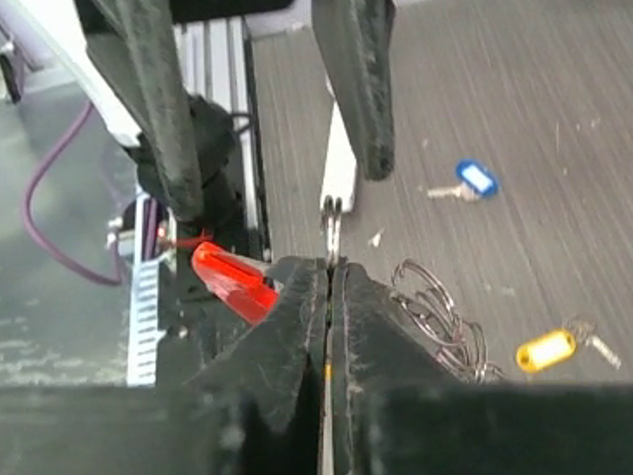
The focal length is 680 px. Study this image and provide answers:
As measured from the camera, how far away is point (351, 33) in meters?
0.140

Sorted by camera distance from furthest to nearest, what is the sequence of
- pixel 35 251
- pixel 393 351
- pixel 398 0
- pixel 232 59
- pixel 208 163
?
pixel 398 0, pixel 232 59, pixel 35 251, pixel 208 163, pixel 393 351

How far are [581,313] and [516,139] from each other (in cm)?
19.3

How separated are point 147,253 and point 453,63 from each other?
15.01 inches

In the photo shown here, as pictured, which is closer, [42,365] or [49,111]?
[42,365]

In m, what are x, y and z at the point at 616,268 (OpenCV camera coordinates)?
(0.252, 0.026, 0.564)

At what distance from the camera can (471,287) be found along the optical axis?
23.01 inches

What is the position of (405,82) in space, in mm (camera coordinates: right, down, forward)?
(97, -170, 730)

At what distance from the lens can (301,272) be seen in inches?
5.30

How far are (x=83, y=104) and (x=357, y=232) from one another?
1.312ft

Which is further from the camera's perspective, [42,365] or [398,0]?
[398,0]

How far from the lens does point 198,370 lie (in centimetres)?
59.6

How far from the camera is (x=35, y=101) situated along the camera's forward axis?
84.6cm

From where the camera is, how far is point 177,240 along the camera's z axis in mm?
674

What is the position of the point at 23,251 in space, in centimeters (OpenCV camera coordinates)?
(-30.3, 1.4, 71.4)

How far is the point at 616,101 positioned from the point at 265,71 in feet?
1.266

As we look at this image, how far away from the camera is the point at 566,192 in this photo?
61.2 cm

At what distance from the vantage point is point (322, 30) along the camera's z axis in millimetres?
170

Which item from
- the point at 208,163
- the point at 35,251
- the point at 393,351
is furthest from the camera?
the point at 35,251

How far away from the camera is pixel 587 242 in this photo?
1.911 feet

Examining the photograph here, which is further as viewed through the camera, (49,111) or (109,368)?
(49,111)

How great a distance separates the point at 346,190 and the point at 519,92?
0.216 m

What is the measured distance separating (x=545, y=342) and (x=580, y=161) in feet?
0.627
